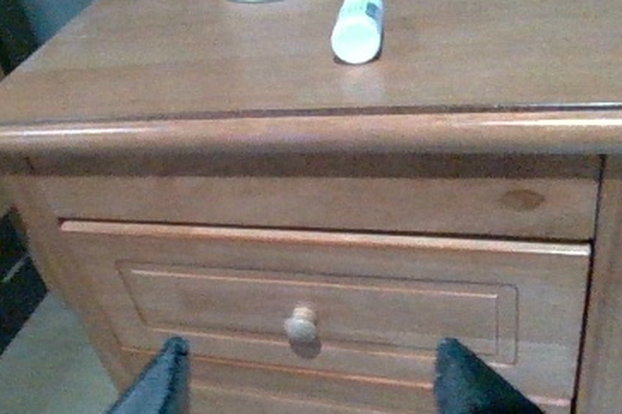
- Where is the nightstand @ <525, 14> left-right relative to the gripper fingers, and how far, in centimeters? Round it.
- Looks like 17 cm right.
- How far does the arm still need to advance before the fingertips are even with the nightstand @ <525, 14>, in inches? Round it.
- That'd be 14 in.
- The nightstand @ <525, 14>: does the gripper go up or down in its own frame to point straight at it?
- It's down.
